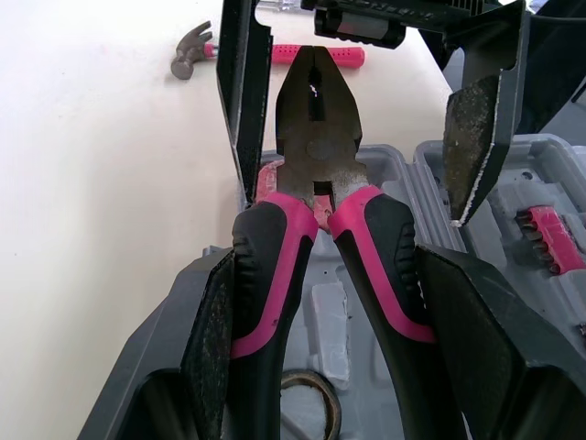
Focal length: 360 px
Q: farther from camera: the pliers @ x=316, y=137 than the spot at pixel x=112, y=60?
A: Nope.
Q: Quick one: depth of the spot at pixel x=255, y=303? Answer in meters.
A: By my estimate, the spot at pixel x=255, y=303 is 0.077 metres from the camera.
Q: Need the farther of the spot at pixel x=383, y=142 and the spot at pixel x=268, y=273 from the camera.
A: Of the pair the spot at pixel x=383, y=142 and the spot at pixel x=268, y=273, the one farther out is the spot at pixel x=383, y=142.
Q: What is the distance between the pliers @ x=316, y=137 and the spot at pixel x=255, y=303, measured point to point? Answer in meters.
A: The distance of the pliers @ x=316, y=137 from the spot at pixel x=255, y=303 is about 0.055 metres.
